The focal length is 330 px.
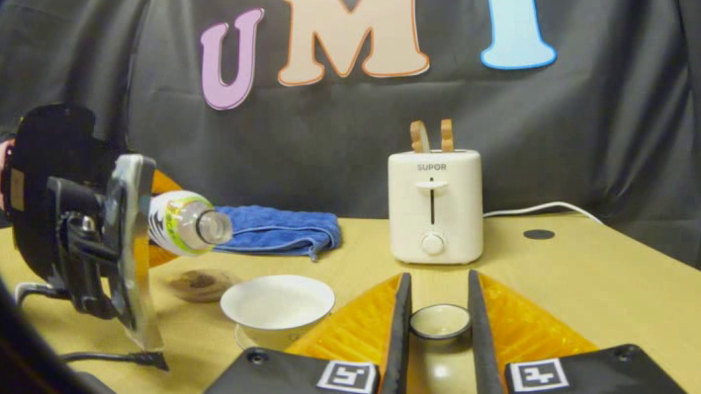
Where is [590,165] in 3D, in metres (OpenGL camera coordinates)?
(0.494, 0.060, -0.521)

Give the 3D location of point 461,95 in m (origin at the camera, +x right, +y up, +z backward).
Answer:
(0.241, 0.257, -0.640)

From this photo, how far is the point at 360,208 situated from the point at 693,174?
80.3cm

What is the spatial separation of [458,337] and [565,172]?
61.2cm

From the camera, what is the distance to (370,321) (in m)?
0.11

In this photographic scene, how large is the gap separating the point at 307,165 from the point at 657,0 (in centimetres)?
100.6

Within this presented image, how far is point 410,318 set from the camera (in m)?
0.13

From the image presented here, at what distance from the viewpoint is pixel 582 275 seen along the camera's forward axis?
0.994 feet

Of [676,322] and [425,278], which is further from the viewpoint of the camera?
[425,278]

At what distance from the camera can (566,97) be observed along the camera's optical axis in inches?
20.02

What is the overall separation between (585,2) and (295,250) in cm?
84.9

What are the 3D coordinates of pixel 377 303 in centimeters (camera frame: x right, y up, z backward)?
(0.8, -5.0, -12.5)

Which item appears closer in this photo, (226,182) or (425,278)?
(425,278)

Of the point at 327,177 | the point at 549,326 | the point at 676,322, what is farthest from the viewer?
the point at 327,177

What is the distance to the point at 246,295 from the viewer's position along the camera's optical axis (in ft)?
0.78

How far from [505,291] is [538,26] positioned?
71.2cm

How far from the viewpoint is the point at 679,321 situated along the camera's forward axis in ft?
0.47

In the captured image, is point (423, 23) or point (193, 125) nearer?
point (423, 23)

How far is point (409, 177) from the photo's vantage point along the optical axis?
1.337 feet

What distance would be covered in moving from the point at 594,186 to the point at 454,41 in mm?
495

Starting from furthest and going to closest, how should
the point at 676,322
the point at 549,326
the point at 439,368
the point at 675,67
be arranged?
the point at 675,67 > the point at 676,322 > the point at 439,368 > the point at 549,326

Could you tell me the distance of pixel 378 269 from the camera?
17.42 inches

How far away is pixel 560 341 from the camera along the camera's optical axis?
0.249 ft
